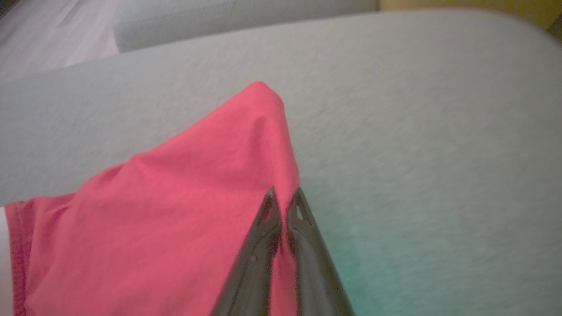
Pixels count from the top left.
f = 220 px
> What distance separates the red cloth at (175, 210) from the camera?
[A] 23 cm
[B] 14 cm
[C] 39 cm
B
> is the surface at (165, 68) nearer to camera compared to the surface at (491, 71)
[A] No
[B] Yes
A
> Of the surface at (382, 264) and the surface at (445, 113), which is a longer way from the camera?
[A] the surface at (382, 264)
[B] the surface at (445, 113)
B
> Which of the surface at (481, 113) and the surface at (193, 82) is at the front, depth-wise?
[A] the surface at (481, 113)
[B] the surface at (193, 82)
A
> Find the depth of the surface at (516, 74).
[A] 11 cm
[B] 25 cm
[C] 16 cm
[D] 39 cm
C
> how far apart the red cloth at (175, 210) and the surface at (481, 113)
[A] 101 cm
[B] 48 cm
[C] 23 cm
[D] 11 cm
C
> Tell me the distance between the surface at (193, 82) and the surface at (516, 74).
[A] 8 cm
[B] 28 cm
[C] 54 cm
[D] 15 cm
B
